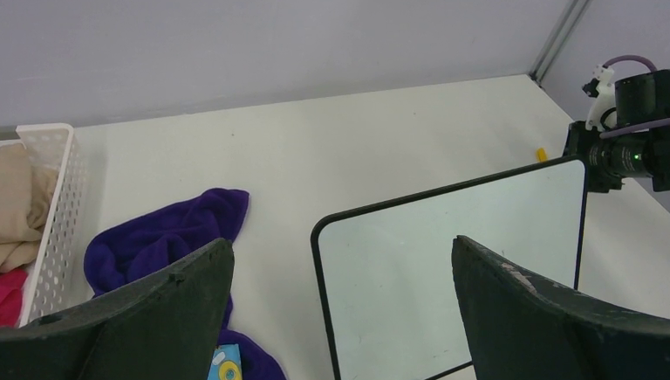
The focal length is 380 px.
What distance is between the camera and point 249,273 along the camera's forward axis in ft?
1.557

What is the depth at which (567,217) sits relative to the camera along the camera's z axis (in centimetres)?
38.7

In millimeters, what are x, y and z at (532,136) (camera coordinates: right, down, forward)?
(375, -101, 703)

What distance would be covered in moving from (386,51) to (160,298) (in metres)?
0.697

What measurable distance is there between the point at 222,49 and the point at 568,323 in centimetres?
63.2

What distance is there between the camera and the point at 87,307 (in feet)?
0.277

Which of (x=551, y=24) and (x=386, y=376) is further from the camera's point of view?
(x=551, y=24)

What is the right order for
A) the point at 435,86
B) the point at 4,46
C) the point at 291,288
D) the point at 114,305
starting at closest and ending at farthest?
the point at 114,305 → the point at 291,288 → the point at 4,46 → the point at 435,86

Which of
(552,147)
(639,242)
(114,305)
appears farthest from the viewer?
(552,147)

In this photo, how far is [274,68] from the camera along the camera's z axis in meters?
0.661

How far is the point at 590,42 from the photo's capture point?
2.485 feet

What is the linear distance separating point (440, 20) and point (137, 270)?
2.102 ft

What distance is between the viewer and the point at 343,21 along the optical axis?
63.6cm

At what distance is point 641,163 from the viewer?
418mm

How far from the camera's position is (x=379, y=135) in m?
0.666

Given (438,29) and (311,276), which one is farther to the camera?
(438,29)

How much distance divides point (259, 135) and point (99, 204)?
25.4 cm

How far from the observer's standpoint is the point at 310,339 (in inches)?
16.84

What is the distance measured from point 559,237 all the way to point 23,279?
1.851 feet

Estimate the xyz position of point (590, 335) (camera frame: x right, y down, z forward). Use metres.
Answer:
(0.044, 0.025, 0.063)

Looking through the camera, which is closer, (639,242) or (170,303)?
(170,303)

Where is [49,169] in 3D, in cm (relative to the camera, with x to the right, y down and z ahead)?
(-36.0, -2.6, 48.2)

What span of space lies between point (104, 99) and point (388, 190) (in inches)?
18.54
